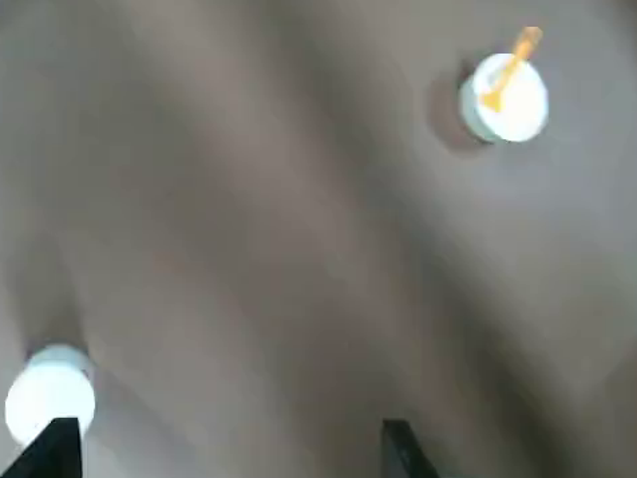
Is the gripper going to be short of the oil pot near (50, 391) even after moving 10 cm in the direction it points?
yes

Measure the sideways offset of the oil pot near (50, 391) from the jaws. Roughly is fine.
left by 15 cm

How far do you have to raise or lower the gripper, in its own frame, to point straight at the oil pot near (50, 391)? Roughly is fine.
down by 8 cm

